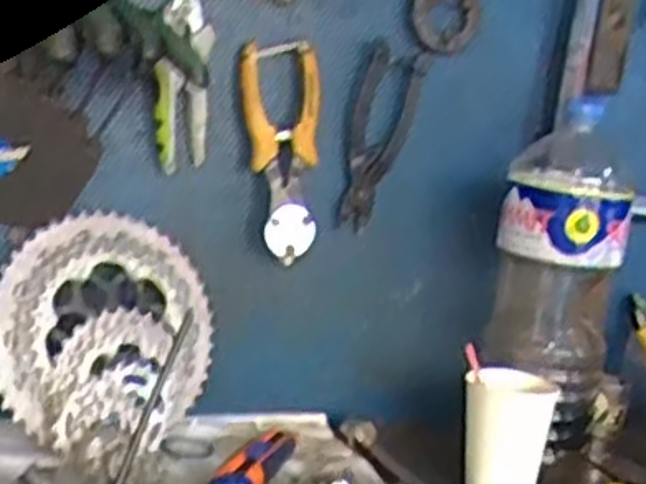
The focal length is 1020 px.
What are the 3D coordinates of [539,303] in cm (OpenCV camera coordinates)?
(17.0, 4.8, 80.0)

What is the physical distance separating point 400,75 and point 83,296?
1.002ft

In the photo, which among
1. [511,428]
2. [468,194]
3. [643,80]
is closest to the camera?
[511,428]

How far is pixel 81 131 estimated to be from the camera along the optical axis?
0.72 metres

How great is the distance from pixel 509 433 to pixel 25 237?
381 mm

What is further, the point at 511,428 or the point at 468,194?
the point at 468,194

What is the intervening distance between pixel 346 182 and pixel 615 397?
0.960 feet

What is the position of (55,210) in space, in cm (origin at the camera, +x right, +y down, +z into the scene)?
(-19.3, -2.3, 74.1)

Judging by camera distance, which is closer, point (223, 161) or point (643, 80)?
point (223, 161)

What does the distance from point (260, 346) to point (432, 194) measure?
189mm

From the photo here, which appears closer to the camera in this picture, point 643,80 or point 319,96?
point 319,96

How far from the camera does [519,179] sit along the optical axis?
82.8cm

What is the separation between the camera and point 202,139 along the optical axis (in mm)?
785

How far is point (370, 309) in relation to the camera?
2.800 ft

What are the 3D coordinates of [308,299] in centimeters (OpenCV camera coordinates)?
(-1.2, 4.8, 84.3)

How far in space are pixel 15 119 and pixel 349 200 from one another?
10.70 inches

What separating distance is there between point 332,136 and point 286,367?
0.640 ft

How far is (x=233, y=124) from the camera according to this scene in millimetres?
793

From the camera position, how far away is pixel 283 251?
2.624 feet

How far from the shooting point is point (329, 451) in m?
0.81

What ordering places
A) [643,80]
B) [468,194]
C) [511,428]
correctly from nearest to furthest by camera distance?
[511,428], [468,194], [643,80]

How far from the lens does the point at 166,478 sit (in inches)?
28.20

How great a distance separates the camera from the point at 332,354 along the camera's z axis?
85.2 centimetres
